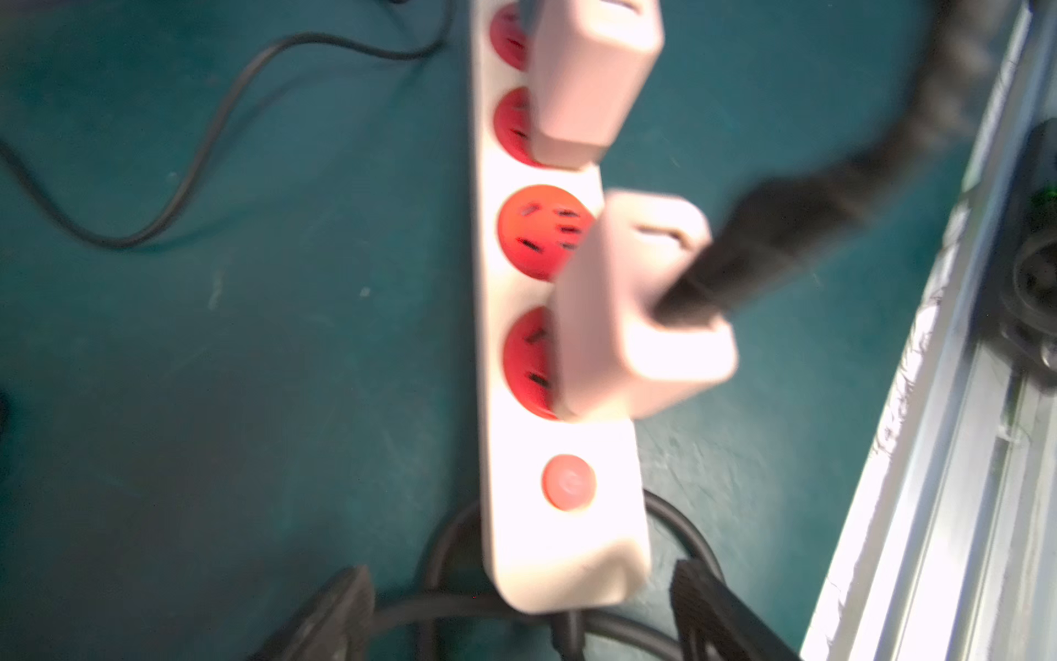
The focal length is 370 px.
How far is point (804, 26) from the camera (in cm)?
23.5
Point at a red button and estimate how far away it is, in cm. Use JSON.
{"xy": [570, 485], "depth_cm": 10.4}
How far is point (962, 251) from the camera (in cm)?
21.2
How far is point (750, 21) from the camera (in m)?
0.226
